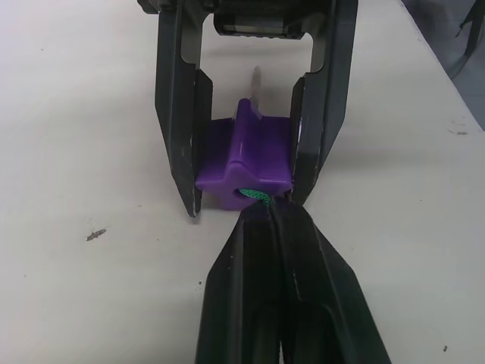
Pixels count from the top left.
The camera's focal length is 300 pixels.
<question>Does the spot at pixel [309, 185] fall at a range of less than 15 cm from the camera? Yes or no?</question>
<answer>yes</answer>
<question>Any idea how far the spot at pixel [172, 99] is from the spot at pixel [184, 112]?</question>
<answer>0.5 cm</answer>
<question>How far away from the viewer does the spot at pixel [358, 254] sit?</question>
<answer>10.0 cm</answer>
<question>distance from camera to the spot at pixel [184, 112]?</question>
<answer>9.3 cm</answer>
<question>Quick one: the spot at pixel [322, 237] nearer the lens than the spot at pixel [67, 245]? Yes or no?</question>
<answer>yes</answer>
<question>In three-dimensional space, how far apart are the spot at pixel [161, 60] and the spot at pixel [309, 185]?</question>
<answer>6.2 cm</answer>
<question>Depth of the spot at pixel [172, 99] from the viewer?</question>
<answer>9.3 cm</answer>
